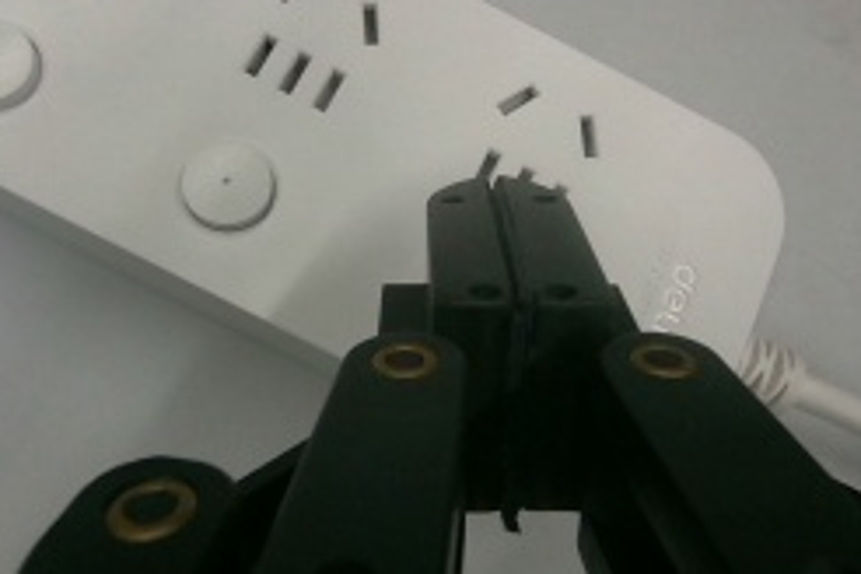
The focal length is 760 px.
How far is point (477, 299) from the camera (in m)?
0.081
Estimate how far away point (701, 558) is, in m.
0.056
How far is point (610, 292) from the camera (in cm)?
8.3
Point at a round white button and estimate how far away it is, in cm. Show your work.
Position in the image: (229, 183)
Edge pixels: (183, 187), (274, 187)
Apparent size = 274 - 183 = 91 px
Actual size ≈ 1.4 cm
Distance from the camera = focal length · actual size / apparent size = 760 · 1.4 / 91 = 11.7 cm
